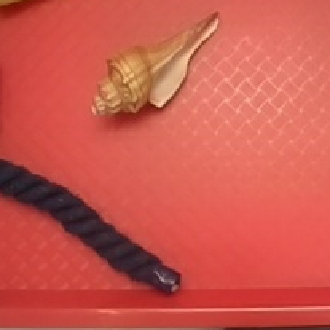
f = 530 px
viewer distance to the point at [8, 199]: 307 mm
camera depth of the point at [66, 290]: 298 mm
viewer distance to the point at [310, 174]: 287 mm
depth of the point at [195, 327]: 281 mm
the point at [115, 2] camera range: 313 mm
